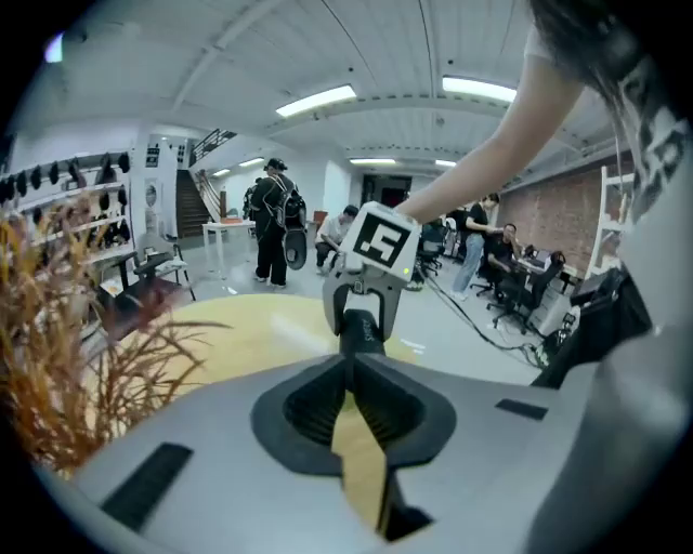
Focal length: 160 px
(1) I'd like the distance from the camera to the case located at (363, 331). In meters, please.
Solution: 0.230 meters
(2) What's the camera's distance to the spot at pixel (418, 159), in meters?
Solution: 3.703 meters
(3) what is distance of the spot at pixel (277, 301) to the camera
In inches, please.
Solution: 15.3 inches
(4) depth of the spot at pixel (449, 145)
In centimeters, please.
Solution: 264.9 centimeters
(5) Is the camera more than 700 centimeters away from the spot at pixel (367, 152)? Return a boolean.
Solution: false
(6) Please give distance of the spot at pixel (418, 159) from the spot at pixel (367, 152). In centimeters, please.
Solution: 141.0 centimeters
